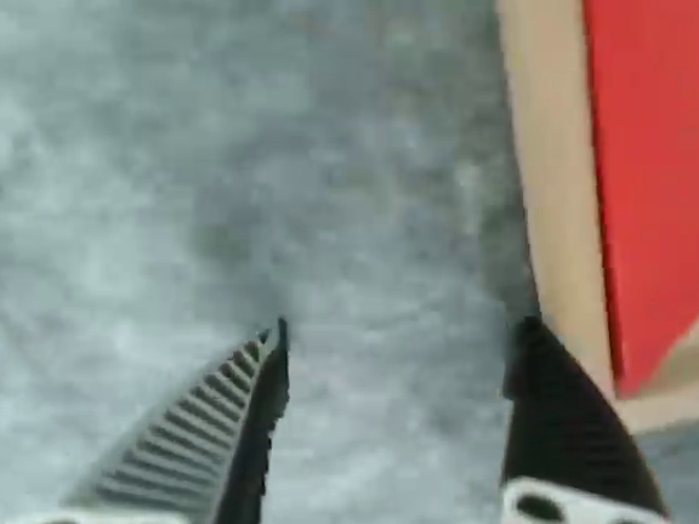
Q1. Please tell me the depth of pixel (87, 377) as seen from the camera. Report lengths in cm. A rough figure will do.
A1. approximately 12 centimeters

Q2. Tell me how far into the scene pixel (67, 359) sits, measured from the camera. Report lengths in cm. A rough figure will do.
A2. approximately 12 centimeters

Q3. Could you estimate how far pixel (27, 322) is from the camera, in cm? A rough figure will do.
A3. approximately 12 centimeters

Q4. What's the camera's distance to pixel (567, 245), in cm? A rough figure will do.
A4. approximately 11 centimeters

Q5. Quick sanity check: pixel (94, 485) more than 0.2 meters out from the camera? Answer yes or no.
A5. no

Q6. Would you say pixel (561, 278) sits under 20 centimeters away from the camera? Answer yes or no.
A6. yes

